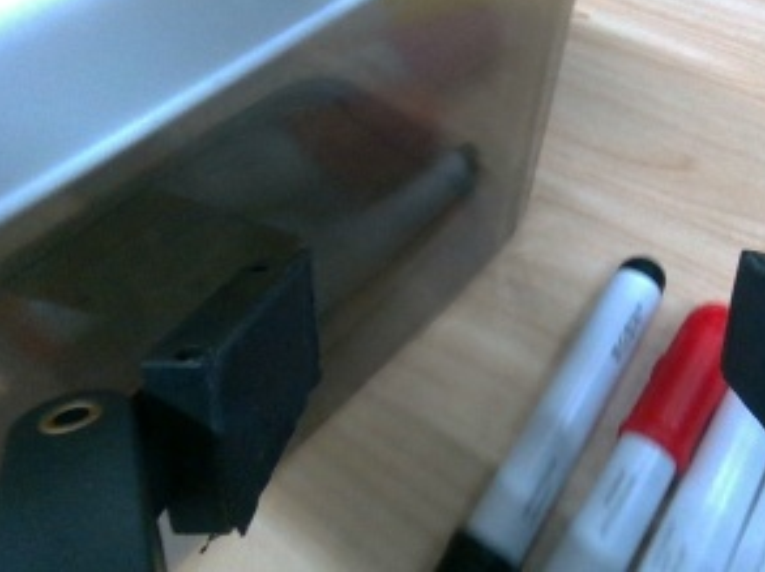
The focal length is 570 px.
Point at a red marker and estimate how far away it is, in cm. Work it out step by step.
Position in the image: (667, 421)
Edges: (621, 429), (685, 463)
Size in the image = sqrt((685 - 621)^2 + (463 - 429)^2) = 72 px
Real size ≈ 1.6 cm
Depth = focal length * real size / size in the image = 570 * 1.6 / 72 = 12.7 cm
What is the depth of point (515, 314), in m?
0.170
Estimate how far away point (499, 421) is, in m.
0.152
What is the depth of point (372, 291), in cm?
14.2
